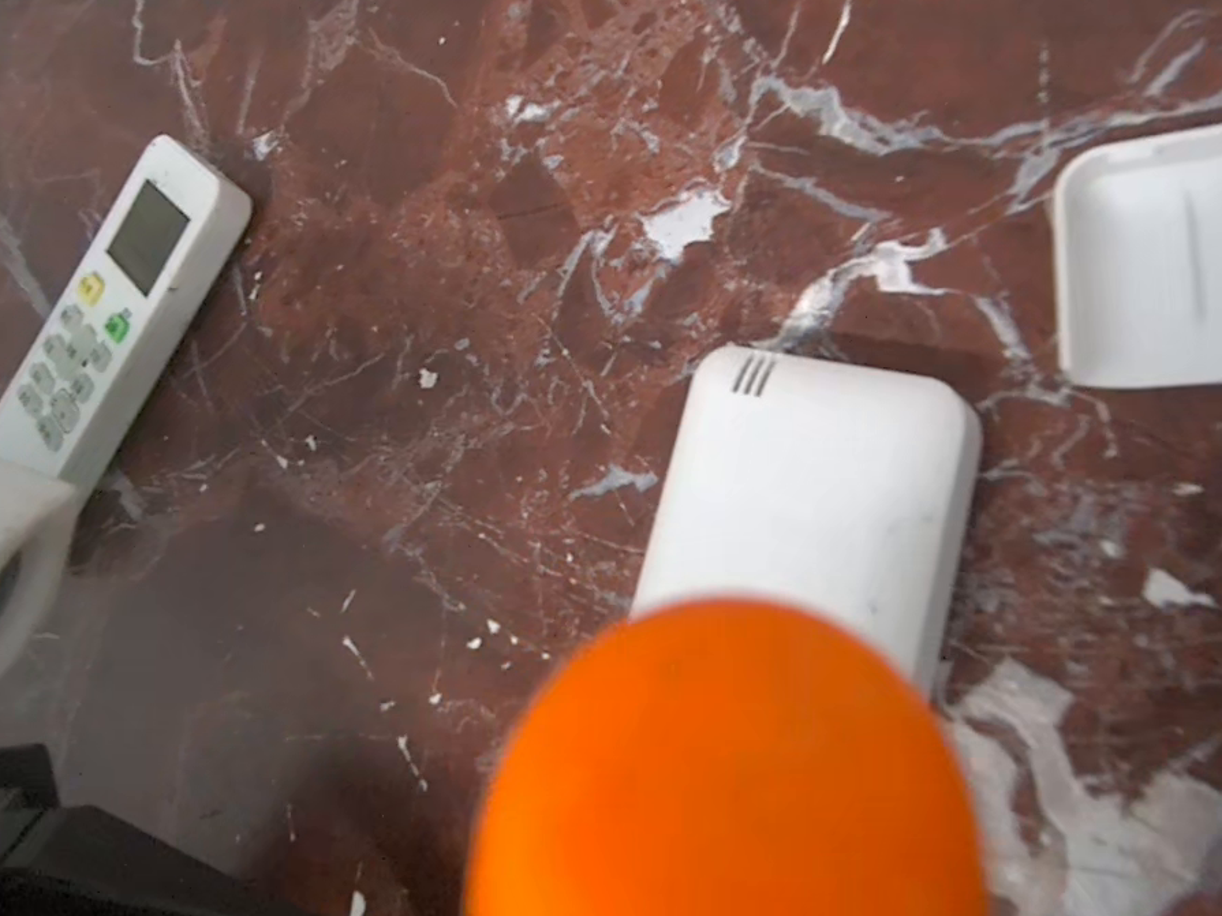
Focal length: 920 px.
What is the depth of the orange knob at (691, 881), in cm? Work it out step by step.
Real span: about 3.6 cm
Edges: (469, 881), (983, 881)
Apparent span = 983 - 469 = 514 px
Depth = focal length * real span / apparent span = 920 * 3.6 / 514 = 6.4 cm
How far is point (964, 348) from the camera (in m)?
0.171
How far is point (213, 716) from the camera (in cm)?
23.9
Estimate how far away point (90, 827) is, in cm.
17.5
